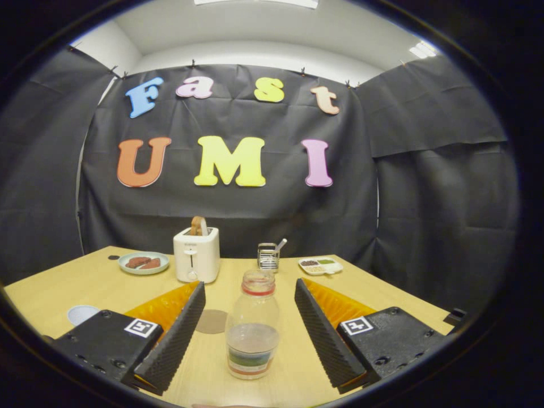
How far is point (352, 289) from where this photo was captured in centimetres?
44.2

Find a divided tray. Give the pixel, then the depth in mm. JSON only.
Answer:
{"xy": [321, 265], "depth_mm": 639}

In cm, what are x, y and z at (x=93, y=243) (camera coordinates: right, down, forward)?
(-97.0, 24.5, 63.8)

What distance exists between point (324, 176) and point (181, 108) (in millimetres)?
917

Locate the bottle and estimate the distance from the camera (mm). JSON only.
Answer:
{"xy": [253, 326], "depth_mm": 138}

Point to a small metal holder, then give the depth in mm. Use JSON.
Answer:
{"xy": [268, 256], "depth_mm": 618}

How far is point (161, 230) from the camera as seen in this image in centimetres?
75.6

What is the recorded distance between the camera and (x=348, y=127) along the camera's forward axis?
40.93 inches

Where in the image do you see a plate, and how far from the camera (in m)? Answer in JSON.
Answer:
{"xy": [143, 263], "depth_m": 0.512}

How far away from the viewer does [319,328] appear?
80 mm

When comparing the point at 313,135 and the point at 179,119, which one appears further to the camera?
the point at 313,135

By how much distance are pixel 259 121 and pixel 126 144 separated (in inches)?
30.14

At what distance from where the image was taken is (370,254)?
101.6cm

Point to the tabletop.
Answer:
(67,289)

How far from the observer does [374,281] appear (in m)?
0.469

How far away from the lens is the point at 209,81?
88.7 centimetres

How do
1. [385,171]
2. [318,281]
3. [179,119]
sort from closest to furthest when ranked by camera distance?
[318,281] → [179,119] → [385,171]

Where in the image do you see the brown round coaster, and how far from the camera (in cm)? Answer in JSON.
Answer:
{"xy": [212, 321], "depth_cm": 28.6}

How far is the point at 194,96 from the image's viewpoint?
85.8 cm

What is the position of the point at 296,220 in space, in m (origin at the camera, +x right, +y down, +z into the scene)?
(0.120, 0.093, 0.911)

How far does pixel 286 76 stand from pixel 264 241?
1.263 metres

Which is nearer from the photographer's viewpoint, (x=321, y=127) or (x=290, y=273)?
(x=290, y=273)

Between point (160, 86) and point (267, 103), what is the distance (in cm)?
72.9
